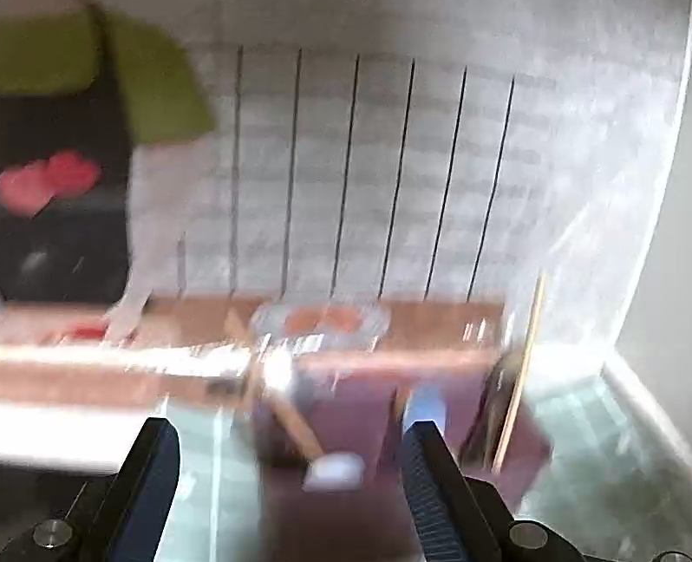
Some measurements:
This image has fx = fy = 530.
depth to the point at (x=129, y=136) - 34.9 cm
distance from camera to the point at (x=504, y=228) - 43.7 cm
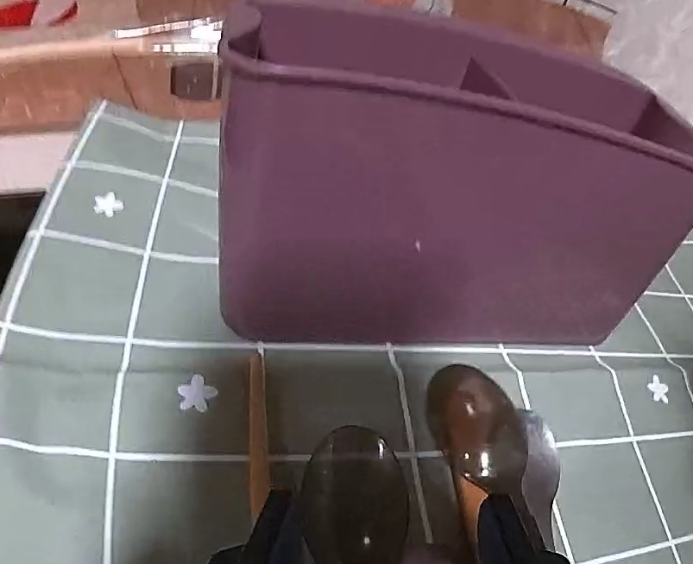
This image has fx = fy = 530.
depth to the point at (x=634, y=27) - 29.2 cm
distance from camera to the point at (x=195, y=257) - 22.2 cm
